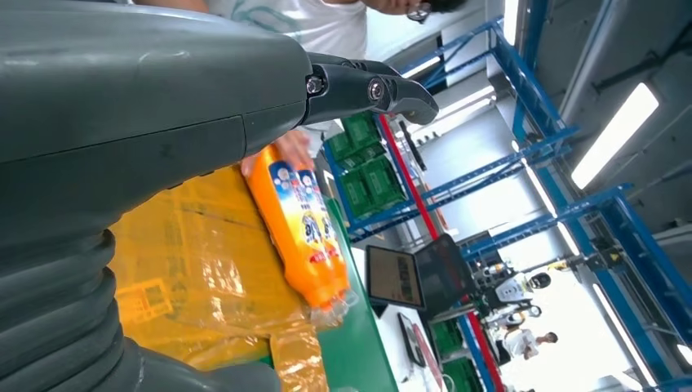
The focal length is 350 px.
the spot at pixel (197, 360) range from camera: 34.6 centimetres
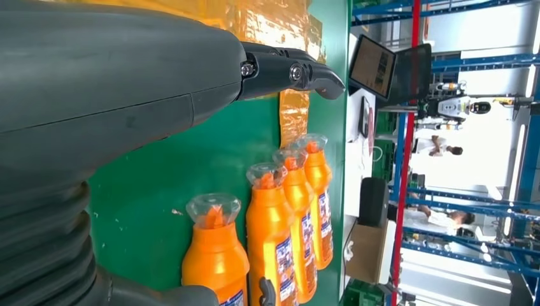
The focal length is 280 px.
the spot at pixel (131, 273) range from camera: 26.8 centimetres
